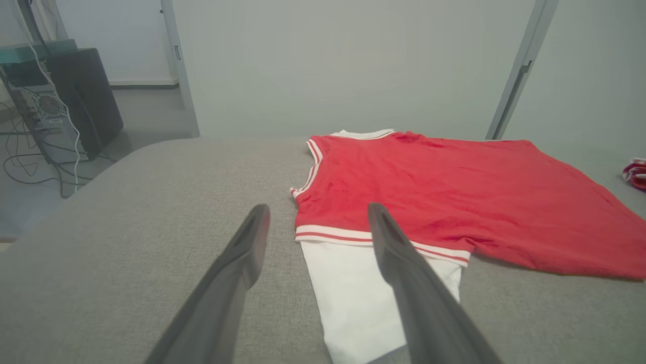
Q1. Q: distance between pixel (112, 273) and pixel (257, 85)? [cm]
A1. 63.5

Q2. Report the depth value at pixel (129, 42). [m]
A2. 2.148

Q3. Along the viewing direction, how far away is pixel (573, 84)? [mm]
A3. 741

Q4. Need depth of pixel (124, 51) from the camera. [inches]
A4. 85.9

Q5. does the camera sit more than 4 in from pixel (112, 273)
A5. Yes

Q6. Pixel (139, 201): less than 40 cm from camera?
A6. Yes

